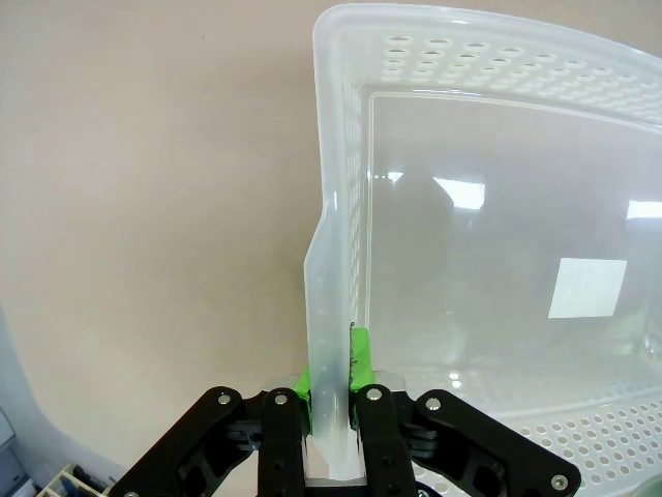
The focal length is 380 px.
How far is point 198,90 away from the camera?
0.21 m

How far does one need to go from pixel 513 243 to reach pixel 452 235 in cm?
3.9

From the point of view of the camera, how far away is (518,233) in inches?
8.11

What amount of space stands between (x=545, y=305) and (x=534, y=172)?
8.8 centimetres

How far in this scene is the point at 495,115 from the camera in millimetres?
186

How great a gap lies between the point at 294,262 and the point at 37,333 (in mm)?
342

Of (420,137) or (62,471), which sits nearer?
(420,137)

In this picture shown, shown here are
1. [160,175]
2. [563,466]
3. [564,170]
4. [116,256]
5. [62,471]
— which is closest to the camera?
[563,466]

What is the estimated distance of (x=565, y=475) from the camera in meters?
0.06

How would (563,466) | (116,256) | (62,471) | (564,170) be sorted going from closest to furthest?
1. (563,466)
2. (564,170)
3. (116,256)
4. (62,471)

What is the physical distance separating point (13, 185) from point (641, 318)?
0.57m

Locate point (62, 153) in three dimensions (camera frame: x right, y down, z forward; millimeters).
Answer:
(-223, -83, 248)

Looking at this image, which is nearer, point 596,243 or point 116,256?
point 596,243

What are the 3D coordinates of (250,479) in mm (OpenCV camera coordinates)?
(-77, 218, 311)

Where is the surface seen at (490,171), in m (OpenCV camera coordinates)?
(0.091, -0.047, 0.197)

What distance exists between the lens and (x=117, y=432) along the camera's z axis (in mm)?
346

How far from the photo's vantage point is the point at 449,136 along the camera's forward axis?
0.635ft

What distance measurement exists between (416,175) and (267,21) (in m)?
0.13

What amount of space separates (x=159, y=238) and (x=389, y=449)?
0.732 feet

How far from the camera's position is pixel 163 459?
77 mm

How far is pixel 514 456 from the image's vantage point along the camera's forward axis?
0.07 metres

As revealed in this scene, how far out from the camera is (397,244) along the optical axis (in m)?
0.22

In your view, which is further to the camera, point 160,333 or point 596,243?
point 160,333
